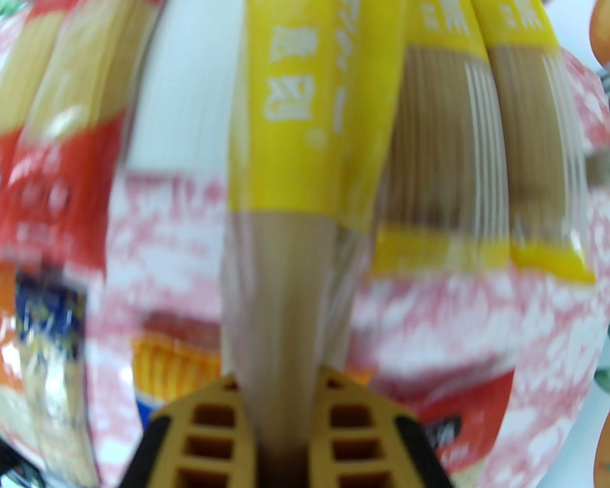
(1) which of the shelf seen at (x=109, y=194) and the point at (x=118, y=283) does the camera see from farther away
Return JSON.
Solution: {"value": null}
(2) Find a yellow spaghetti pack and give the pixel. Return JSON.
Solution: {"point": [305, 143]}
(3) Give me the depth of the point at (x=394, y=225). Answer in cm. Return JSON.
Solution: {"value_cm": 14.1}
